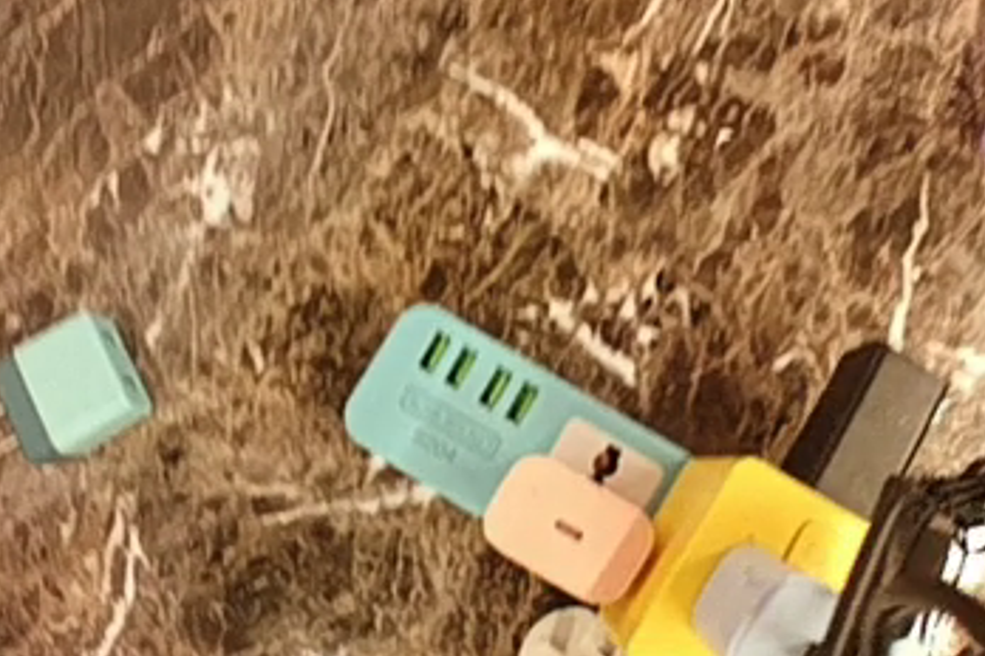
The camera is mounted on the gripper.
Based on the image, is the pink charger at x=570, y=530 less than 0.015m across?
No

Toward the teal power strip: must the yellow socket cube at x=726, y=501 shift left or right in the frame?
Left

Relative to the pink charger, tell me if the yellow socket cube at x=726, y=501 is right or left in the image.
Right

